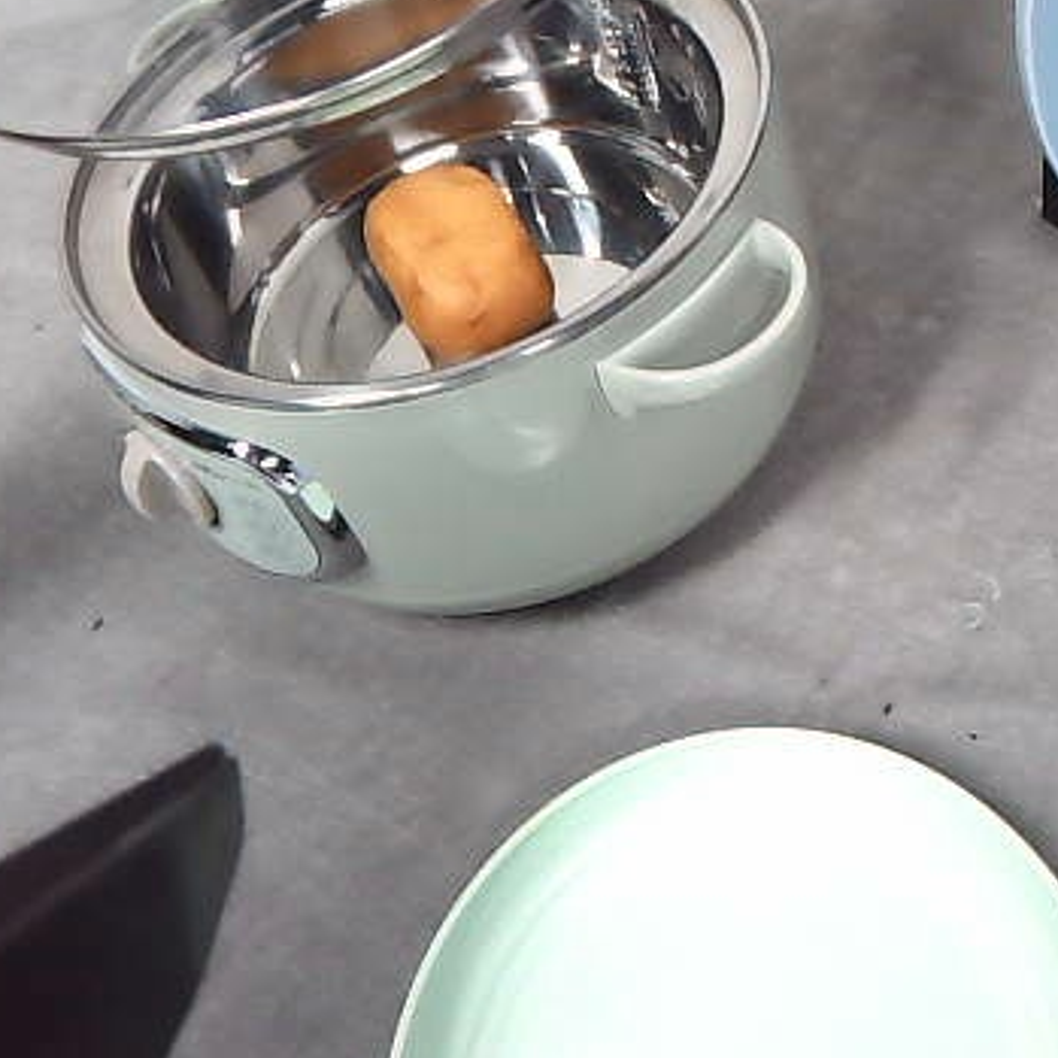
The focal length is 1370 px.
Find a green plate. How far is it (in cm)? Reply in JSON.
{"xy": [762, 959], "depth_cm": 39.9}
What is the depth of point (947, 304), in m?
0.547
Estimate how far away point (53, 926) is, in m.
0.093
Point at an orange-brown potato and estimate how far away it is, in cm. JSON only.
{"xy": [453, 250], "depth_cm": 47.4}
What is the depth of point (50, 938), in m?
0.092
